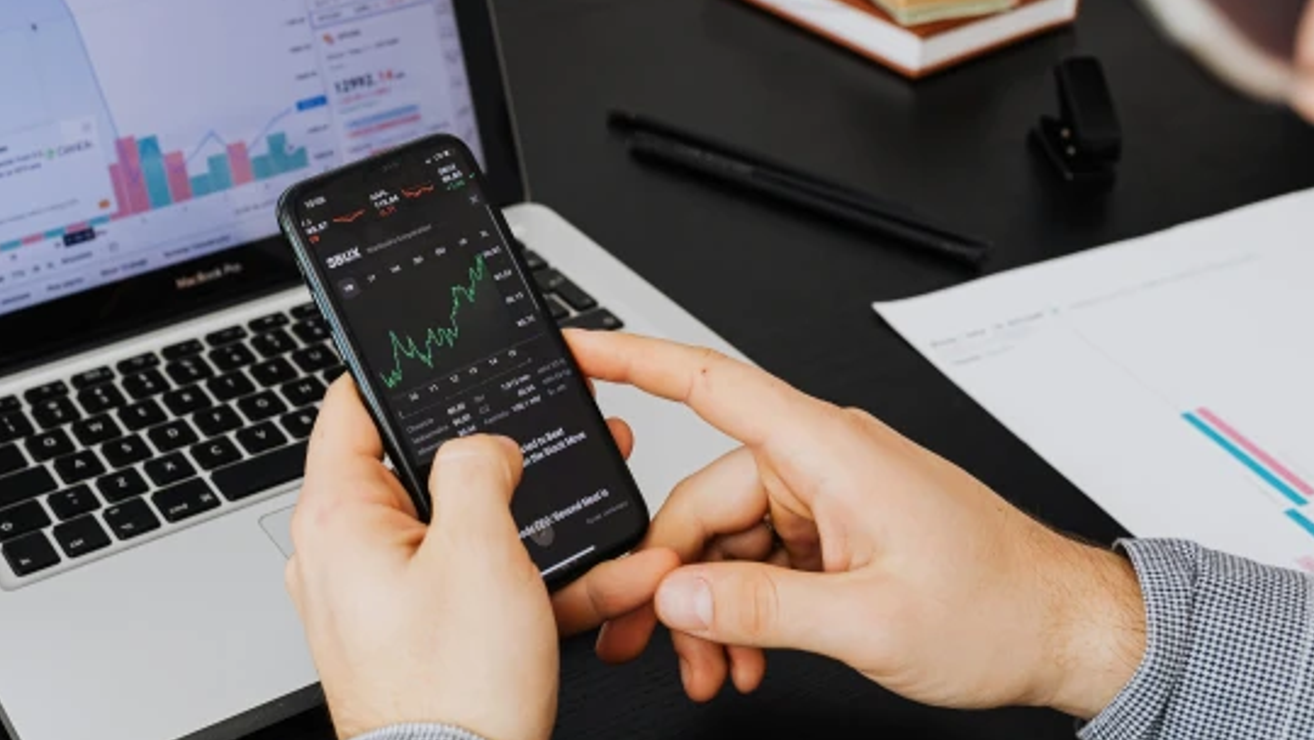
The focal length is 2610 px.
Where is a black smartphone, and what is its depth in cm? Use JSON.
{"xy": [461, 344], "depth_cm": 81.4}
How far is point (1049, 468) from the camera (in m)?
0.878
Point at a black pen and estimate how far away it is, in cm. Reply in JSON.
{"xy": [806, 195], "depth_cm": 102.7}
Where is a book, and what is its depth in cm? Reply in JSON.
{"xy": [872, 25], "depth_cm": 113.9}
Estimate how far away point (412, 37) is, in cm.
97.3
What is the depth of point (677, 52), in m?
1.168
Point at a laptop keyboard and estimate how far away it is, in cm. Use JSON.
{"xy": [159, 432], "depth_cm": 87.7}
